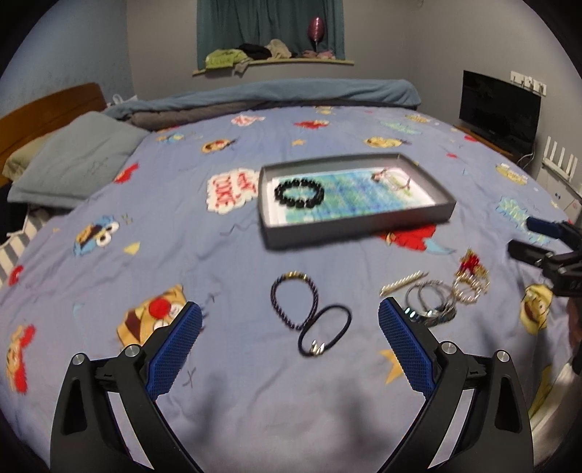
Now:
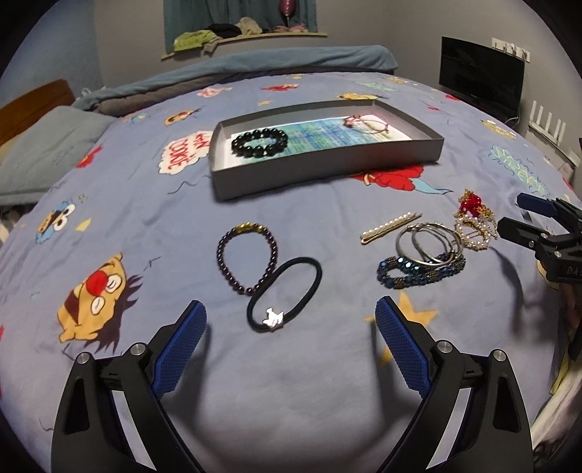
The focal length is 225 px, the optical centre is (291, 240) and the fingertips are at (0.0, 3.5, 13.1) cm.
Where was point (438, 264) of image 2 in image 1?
[435, 314]
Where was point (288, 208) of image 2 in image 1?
[326, 262]
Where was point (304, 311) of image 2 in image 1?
[337, 344]
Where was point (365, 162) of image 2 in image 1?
[389, 224]
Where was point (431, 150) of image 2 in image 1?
[444, 212]
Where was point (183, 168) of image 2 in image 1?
[230, 209]
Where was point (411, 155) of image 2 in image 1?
[427, 216]
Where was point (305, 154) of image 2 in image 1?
[342, 219]
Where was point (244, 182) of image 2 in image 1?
[291, 235]
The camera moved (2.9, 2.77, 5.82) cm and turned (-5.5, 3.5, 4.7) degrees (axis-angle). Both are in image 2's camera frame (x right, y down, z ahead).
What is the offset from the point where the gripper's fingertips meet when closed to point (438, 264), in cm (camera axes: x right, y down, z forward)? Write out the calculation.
Match in image 1: (435, 314)
Lens distortion: too large to triangulate
Estimated depth ≈ 13.9 cm
Right of the camera ≈ 10.9 cm
Down from the camera ≈ 1.8 cm
From the fingertips = (right, down, depth) - fingertips = (10.9, 1.8, 13.9) - (0.0, 3.5, 13.1) = (10.9, -1.7, 0.8) cm
Would the fingertips close on that exact spot? no
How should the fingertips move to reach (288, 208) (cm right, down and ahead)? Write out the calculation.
Match in image 1: (326, 262)
Lens distortion: small
Corrected for the turn = (326, 262) rotated by (5.5, -3.5, -4.7) degrees = (313, 238)
Shift in y = 238 - 208 = 30 px
Pixels from centre = 238 - 240 = -2 px
Depth = (focal length * move down - pixels from centre * move ahead) / shift = (225 * 2.77 - (-2) * 5.82) / 30 = (623.25 - (-11.64)) / 30 = 634.89 / 30 = 21.2 cm
Right of the camera = (x - centre x) * depth / focal length = (288 - 291) * 21.2 / 225 = -0.3 cm
Down from the camera = (y - centre y) * depth / focal length = (208 - 240) * 21.2 / 225 = -3.0 cm
From the fingertips = (right, down, depth) - fingertips = (-0.3, -3.0, 21.2) - (0.0, 3.5, 13.1) = (-0.3, -6.5, 8.1) cm
Would the fingertips close on that exact spot? no
